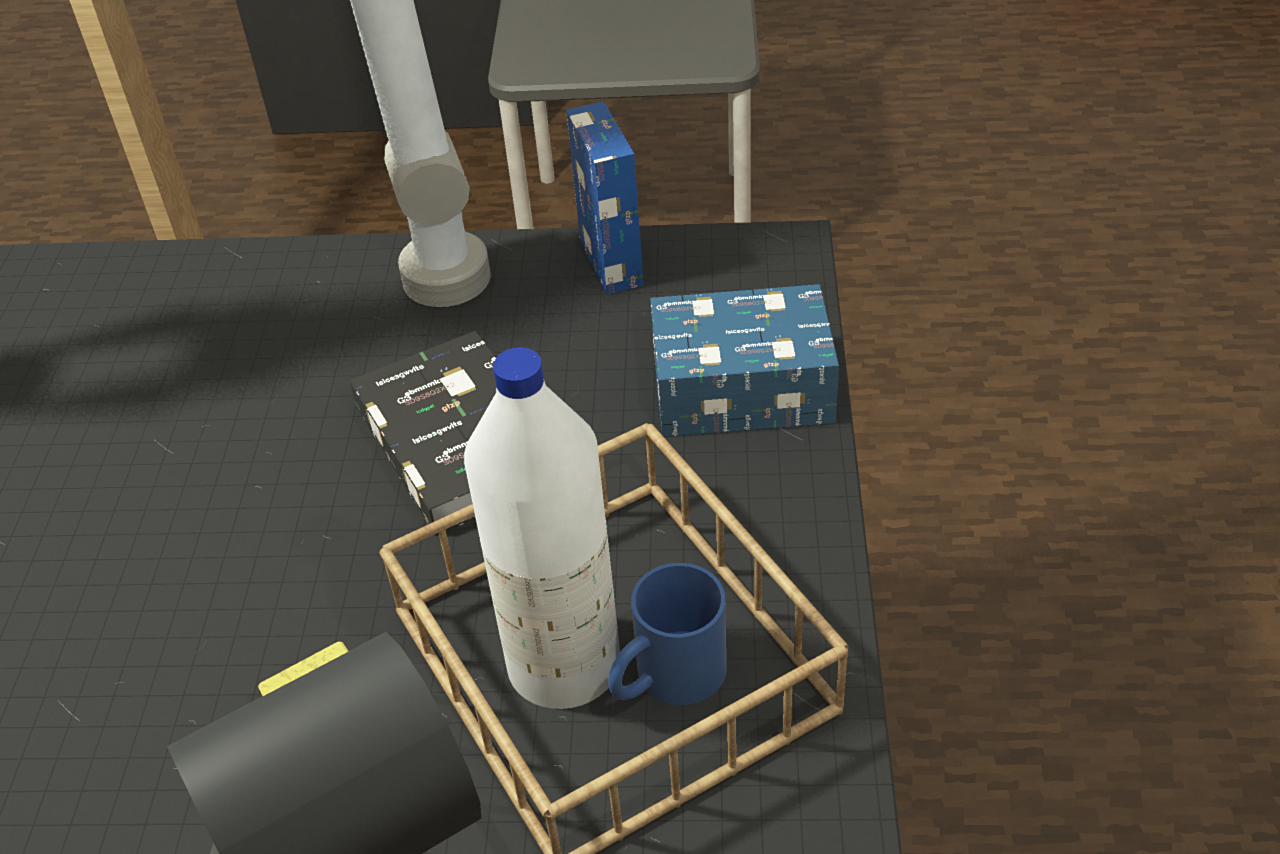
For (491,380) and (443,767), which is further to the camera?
(491,380)

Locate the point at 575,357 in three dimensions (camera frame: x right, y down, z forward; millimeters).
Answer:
(-61, -65, 1355)

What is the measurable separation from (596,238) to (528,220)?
1.13 metres

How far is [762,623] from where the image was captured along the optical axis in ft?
3.66

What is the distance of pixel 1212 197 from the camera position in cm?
274.6

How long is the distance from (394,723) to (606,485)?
0.72 metres

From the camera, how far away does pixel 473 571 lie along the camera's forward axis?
3.822 feet

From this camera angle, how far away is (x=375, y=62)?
124.4 cm

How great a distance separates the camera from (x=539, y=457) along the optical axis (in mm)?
907

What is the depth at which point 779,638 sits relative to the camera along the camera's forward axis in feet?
3.62

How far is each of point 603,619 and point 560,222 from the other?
1.85 meters

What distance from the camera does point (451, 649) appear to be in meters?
1.02

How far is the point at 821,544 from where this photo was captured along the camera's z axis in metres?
1.18

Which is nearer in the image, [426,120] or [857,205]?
[426,120]

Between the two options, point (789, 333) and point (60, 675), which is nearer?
point (60, 675)

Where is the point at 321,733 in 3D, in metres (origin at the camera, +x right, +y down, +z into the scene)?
(-0.115, 0.110, 0.518)

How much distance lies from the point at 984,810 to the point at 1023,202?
4.357ft

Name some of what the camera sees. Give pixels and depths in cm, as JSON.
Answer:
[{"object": "box", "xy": [744, 360], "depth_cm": 123.5}]
